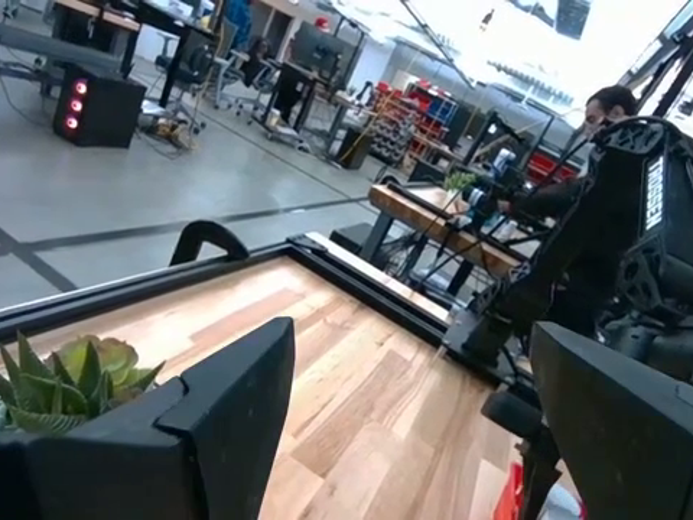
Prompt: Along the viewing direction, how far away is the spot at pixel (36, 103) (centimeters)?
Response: I'd estimate 366.2 cm.

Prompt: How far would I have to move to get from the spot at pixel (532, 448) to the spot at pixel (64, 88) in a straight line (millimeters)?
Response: About 3671 mm, straight-line.

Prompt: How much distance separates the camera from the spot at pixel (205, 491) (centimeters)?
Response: Somewhere near 6.4 cm.

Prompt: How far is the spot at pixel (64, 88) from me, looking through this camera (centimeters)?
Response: It's about 317.4 cm away.

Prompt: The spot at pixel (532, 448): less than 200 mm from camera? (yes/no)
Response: no

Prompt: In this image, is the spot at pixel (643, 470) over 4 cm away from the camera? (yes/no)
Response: yes

